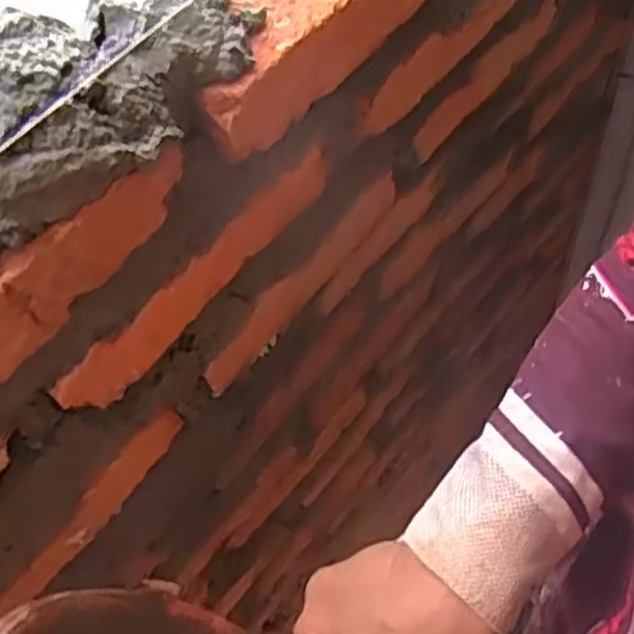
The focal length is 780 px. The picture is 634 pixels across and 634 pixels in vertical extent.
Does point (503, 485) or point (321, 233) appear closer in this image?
point (503, 485)

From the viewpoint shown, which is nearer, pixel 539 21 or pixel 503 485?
pixel 503 485

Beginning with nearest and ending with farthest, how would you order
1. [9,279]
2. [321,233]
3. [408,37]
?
[9,279]
[408,37]
[321,233]

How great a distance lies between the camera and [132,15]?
34.0 cm

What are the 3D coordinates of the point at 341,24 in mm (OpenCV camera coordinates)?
(13, -149, 384)

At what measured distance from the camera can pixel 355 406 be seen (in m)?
0.813

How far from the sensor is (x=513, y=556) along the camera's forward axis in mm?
352

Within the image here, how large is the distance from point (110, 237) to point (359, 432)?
59.0cm

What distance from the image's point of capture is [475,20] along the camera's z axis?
51.3 centimetres

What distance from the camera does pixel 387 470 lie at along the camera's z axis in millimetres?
1102

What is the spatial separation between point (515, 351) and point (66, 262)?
3.367ft

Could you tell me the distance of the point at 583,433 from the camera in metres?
0.358

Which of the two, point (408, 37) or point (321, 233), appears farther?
point (321, 233)

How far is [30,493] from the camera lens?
43.0 centimetres

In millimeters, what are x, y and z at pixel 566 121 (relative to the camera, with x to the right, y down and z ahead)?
(319, -250, 955)

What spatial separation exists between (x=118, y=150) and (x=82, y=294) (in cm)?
7.4

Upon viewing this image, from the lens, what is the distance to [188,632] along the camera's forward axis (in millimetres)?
486

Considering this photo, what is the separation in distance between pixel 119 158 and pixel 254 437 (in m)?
0.369

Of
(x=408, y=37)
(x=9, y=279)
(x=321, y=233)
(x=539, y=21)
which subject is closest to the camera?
(x=9, y=279)

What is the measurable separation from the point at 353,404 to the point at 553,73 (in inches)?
15.40

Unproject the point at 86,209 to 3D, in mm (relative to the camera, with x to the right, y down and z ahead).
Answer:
(-94, -46, 332)

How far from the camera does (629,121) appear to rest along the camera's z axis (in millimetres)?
957

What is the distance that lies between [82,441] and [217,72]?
21.0 cm
